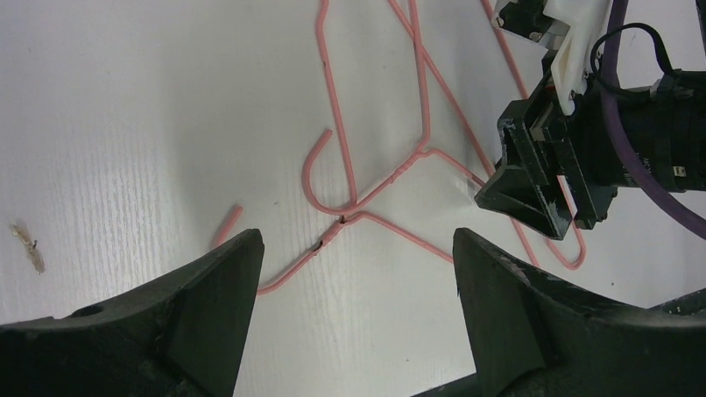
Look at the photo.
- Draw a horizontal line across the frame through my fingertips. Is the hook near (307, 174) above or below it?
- above
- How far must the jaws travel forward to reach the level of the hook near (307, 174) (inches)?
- 3.8 in
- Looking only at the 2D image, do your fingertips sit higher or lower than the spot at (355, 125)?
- lower
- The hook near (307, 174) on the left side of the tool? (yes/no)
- yes
